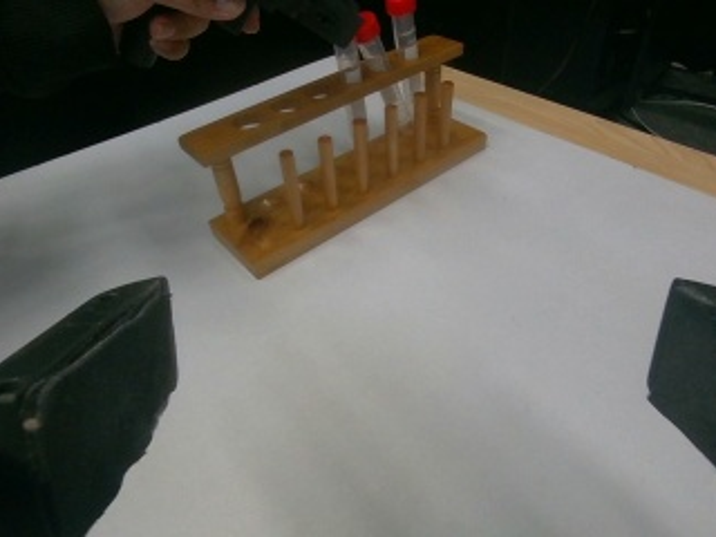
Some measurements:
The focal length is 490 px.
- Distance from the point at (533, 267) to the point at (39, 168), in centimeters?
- 46.3 cm or so.
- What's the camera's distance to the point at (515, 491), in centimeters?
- It's about 22.0 cm away.
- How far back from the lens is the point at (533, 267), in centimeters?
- About 32.3 cm from the camera.
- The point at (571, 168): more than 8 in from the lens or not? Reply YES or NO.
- YES.
